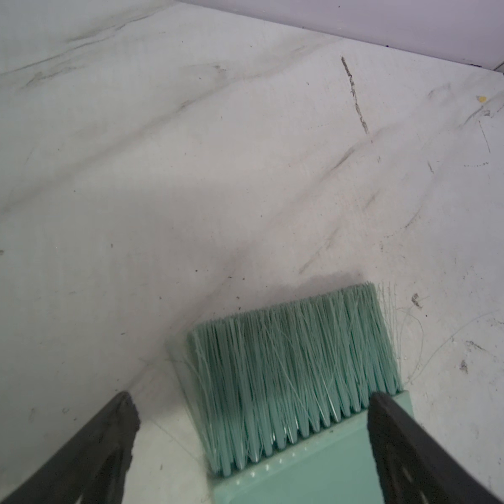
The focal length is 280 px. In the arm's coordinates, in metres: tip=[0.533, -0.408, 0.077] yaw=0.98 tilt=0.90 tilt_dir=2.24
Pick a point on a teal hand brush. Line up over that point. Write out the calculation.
Teal hand brush: at (292, 358)
Spot straight below the gripper: (219, 400)
Error right in the image ≈ 0.038 m
Error up in the image ≈ 0.017 m
Image right, in the arm's axes = (cos(yaw), sin(yaw)) = (cos(0.98), sin(0.98)) = (0.557, 0.830)
Image up, in the arm's axes = (-sin(yaw), cos(yaw)) = (-0.830, 0.557)
Move = error right × image right + error up × image up = 0.038 × (0.557, 0.830) + 0.017 × (-0.830, 0.557) = (0.007, 0.041) m
Target = tip + move = (0.533, -0.408) + (0.007, 0.041) = (0.540, -0.367) m
Length of the move = √(0.007² + 0.041²) = 0.042 m
Lined up already (within 0.02 m)? 0.042 ≥ 0.02, so no
